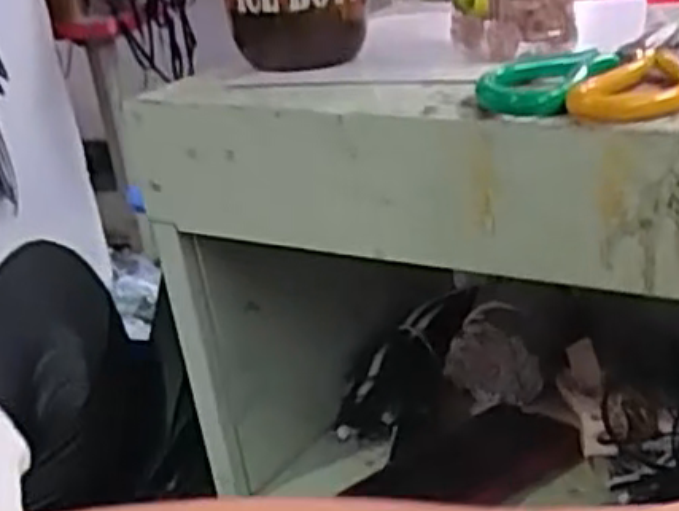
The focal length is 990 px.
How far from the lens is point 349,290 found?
72.7 centimetres

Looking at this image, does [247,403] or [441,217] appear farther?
[247,403]

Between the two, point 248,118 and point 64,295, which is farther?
point 64,295

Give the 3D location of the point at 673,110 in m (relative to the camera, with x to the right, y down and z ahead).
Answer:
(0.146, -0.064, 0.419)

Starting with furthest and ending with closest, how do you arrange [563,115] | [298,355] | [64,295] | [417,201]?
[64,295]
[298,355]
[417,201]
[563,115]

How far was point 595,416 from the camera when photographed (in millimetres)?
624

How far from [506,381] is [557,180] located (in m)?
0.32

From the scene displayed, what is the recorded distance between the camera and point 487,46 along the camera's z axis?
0.58 metres

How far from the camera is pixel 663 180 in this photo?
40.5 cm

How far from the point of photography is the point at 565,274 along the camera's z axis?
1.445 ft

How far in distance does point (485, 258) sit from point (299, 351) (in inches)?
9.19

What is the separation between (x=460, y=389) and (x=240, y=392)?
164 mm

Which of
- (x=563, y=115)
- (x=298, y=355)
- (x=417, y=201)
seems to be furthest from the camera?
(x=298, y=355)

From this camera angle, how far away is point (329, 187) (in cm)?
49.6

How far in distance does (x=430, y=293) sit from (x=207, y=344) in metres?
0.19

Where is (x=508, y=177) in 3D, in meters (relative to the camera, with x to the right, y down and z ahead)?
(0.077, -0.036, 0.447)

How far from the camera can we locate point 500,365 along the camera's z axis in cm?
71.8

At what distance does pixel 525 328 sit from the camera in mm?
695

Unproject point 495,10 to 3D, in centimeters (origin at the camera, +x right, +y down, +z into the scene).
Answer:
(9.4, -14.7, 59.0)

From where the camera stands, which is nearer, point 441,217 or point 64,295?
point 441,217

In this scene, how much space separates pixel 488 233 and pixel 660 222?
86 millimetres

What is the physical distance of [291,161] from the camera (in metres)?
0.50

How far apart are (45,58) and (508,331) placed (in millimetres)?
2011
